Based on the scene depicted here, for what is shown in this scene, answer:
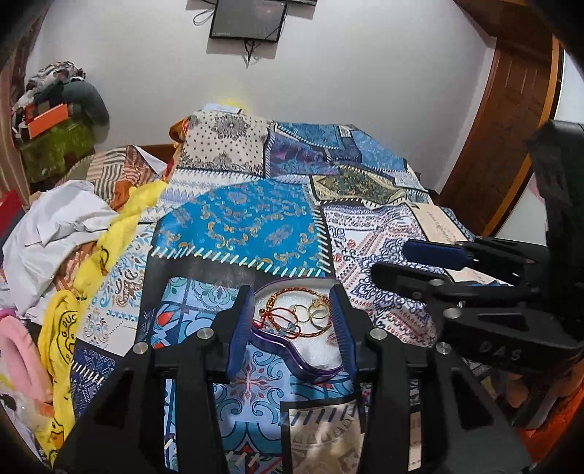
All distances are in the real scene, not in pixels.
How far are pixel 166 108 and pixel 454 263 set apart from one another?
156.0 centimetres

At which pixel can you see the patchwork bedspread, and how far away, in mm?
(241, 226), 287 mm

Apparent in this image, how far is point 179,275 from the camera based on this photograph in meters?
0.211

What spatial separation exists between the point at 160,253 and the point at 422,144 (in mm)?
2090

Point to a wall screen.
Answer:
[248, 18]

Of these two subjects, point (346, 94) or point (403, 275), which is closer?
point (403, 275)

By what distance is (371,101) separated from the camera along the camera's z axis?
1.322 meters

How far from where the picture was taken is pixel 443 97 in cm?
131.0

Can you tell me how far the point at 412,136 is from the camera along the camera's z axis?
1562 millimetres

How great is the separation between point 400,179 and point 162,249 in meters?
0.706

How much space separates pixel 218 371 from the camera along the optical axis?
0.063 m

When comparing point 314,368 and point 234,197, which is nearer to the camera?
point 314,368

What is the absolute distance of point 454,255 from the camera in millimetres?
130

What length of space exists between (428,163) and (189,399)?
2.316m

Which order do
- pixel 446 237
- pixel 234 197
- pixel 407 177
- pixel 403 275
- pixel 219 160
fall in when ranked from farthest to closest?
pixel 407 177 > pixel 219 160 > pixel 446 237 > pixel 234 197 > pixel 403 275

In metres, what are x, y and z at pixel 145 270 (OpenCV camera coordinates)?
(-0.167, 0.040, 0.213)

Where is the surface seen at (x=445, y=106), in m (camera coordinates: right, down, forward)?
(1.332, -1.120, 1.370)

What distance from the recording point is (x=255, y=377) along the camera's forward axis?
0.519 ft

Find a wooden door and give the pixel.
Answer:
[503,120]

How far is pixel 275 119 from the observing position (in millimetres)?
1332
